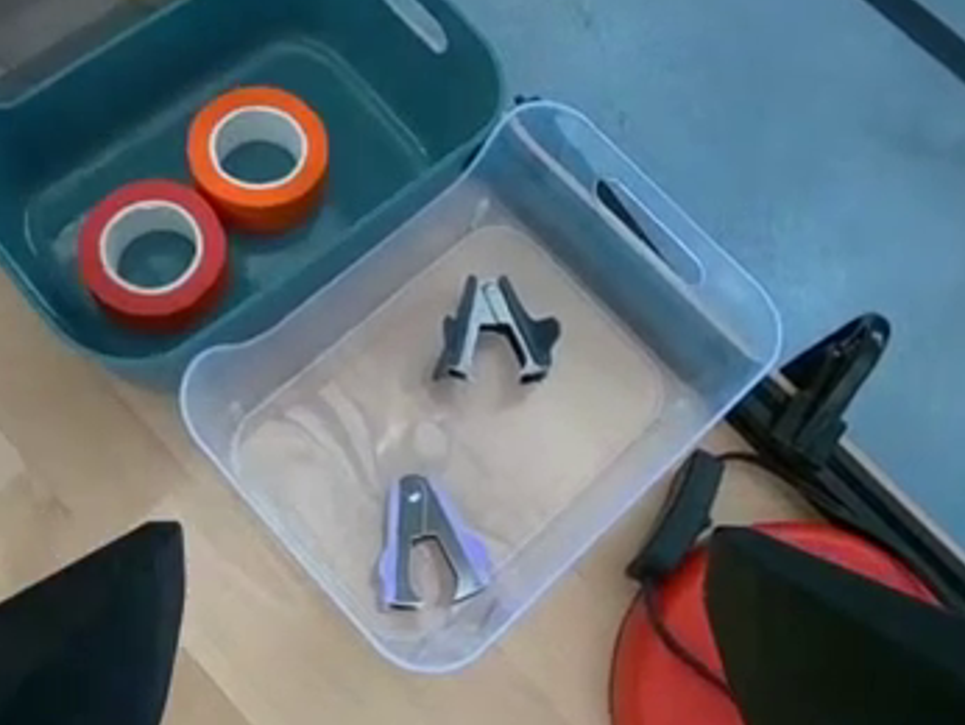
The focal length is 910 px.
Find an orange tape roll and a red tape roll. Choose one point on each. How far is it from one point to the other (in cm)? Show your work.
Orange tape roll: at (252, 115), depth ≈ 40.1 cm
Red tape roll: at (154, 204), depth ≈ 38.4 cm
Gap in the image plane ≈ 5.8 cm
Depth gap = 40.1 − 38.4 = 1.7 cm
Straight-line distance = √(gap in the image plane² + depth gap²) = √(5.8² + 1.7²) = 6.0 cm
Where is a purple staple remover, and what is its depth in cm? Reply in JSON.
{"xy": [419, 514], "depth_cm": 37.4}
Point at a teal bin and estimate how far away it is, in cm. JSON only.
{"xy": [322, 20], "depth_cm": 42.5}
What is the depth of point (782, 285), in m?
1.325
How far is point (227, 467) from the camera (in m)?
0.381
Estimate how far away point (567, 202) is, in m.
0.384
